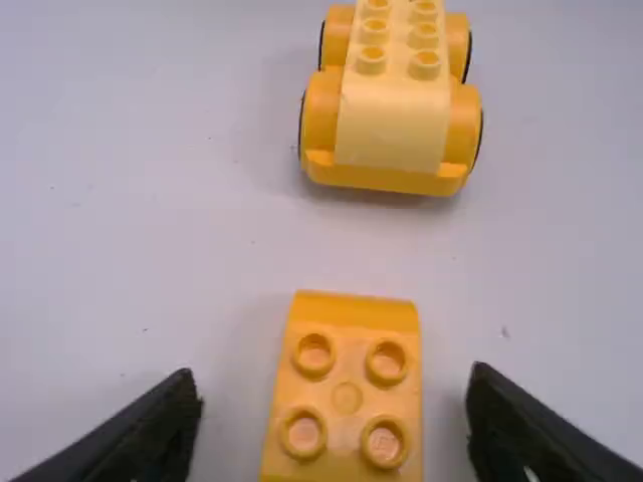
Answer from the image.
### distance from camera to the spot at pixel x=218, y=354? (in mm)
108 millimetres

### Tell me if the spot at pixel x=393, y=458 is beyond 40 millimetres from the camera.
yes

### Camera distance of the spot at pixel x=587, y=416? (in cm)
10.1 centimetres

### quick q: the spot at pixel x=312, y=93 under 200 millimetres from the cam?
yes

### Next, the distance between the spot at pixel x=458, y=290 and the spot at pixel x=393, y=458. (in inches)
2.3 inches

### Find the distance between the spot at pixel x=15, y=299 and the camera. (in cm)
11.6 centimetres

